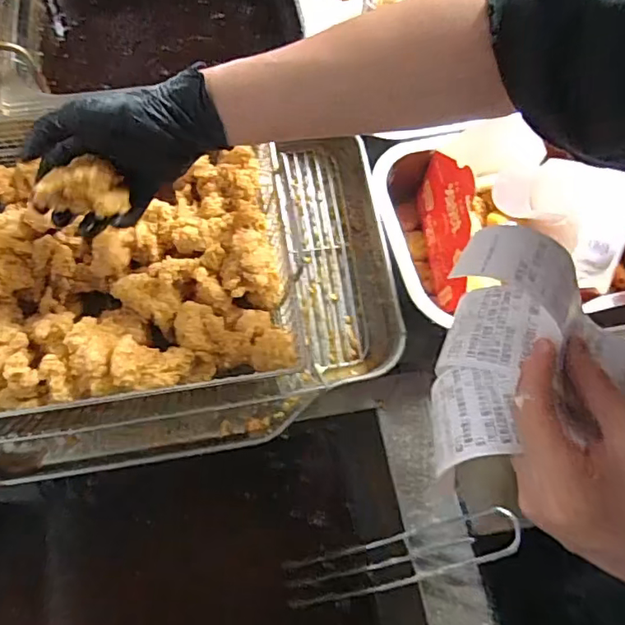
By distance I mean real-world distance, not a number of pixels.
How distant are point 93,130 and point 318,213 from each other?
27.3 centimetres

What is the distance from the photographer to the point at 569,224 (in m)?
0.589

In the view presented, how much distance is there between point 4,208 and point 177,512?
355 mm

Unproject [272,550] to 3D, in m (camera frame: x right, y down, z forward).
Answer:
(-0.044, 0.230, 0.593)

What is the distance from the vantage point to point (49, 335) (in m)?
0.441

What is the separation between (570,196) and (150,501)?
0.536 m

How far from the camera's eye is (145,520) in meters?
0.592

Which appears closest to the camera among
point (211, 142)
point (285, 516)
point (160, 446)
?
point (211, 142)

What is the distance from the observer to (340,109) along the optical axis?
1.153 feet

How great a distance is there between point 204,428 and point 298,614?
200 millimetres

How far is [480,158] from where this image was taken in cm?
59.9

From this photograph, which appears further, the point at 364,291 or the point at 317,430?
the point at 317,430

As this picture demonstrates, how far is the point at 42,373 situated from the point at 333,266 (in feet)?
0.958

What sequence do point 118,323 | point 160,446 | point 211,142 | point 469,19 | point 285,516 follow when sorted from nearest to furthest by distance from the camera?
point 469,19 < point 211,142 < point 118,323 < point 160,446 < point 285,516

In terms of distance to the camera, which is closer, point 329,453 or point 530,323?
point 530,323

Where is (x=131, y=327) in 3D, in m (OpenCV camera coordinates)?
(-0.162, 0.011, 0.483)

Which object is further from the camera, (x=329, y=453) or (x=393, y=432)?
(x=329, y=453)

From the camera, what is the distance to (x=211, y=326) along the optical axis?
468 mm

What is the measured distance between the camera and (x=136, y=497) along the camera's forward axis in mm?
595

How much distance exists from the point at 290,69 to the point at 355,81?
0.143 feet

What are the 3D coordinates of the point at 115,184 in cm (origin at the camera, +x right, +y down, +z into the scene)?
(-15.1, -9.9, 39.5)

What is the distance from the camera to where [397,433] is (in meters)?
0.566

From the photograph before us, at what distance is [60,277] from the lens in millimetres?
480
